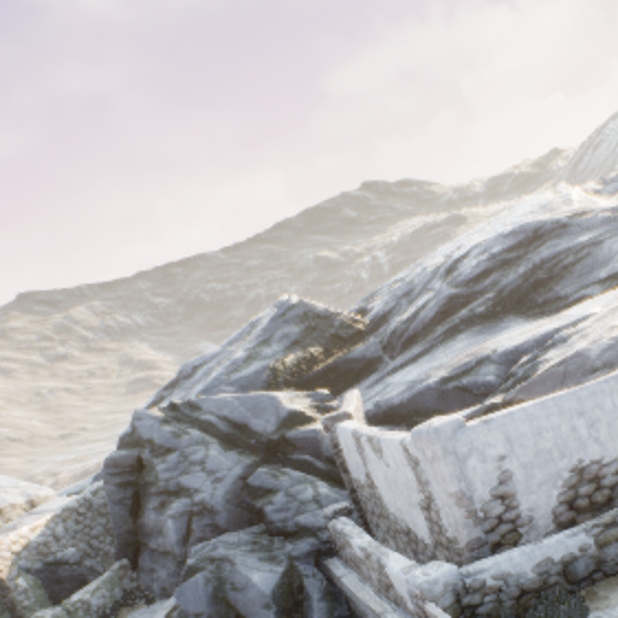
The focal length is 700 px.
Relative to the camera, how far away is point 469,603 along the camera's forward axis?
32.3ft

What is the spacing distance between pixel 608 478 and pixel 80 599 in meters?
13.8

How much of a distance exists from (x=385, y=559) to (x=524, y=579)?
2968 mm

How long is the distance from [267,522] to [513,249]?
14.0 meters

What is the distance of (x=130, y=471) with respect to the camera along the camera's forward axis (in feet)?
67.7

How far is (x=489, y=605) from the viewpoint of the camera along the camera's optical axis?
32.3 ft

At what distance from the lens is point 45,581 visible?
1840 centimetres

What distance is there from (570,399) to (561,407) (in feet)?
0.66

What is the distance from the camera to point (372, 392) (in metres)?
22.9

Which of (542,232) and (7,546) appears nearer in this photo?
(7,546)

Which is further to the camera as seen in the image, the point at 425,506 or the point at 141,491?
the point at 141,491

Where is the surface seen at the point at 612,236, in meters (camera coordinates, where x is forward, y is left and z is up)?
(23.90, -10.51, 2.50)

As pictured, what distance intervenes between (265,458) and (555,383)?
8308 mm

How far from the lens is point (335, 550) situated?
52.2ft

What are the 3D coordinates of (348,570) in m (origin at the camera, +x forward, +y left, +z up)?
(14.97, -0.85, -5.82)

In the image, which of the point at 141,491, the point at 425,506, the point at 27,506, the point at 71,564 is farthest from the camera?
the point at 27,506

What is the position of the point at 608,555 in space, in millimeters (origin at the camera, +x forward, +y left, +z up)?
(9978, -4687, -3822)

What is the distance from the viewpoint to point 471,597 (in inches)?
387

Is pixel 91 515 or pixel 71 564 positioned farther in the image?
pixel 91 515

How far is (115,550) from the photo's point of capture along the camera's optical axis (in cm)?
2072

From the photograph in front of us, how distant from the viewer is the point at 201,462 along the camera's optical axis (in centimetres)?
1890

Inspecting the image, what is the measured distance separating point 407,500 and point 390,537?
8.59ft

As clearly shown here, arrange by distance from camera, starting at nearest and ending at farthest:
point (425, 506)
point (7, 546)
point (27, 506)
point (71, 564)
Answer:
point (425, 506) < point (7, 546) < point (71, 564) < point (27, 506)
